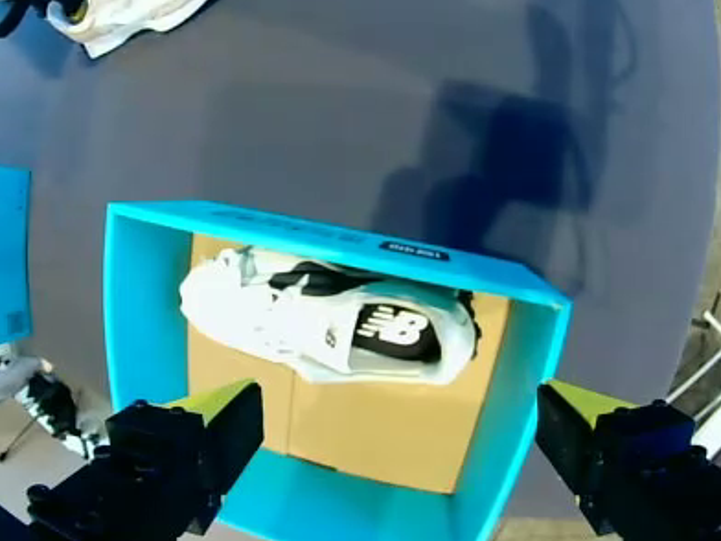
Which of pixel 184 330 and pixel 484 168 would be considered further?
pixel 184 330

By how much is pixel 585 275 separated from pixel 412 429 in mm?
251

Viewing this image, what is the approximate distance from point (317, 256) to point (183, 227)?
110 mm

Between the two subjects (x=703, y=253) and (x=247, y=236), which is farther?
(x=703, y=253)

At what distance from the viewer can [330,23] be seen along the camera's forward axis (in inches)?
14.09

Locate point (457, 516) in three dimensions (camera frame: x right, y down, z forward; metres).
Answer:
(0.099, 0.278, 0.363)

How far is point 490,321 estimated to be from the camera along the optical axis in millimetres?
375

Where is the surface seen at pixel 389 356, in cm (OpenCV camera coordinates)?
(2.4, 7.6, 33.9)

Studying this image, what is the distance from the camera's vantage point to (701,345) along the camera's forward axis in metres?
1.01

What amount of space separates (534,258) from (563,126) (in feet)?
0.46

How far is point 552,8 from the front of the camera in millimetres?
309

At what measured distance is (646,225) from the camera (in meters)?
0.33

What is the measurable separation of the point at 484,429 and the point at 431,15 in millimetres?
434

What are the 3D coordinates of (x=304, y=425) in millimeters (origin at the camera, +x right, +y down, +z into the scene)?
(-69, 184, 433)

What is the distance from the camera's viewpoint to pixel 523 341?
30.8 cm

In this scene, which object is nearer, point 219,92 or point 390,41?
point 390,41

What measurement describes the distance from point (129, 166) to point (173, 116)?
9.4 cm

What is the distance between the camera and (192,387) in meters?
0.46

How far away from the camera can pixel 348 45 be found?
0.36 metres

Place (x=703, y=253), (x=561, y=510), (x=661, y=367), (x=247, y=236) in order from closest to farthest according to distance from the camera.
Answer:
(x=247, y=236) < (x=703, y=253) < (x=661, y=367) < (x=561, y=510)

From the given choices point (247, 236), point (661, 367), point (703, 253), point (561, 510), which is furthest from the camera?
point (561, 510)

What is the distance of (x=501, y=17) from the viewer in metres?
0.32

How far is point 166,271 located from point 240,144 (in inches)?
6.27
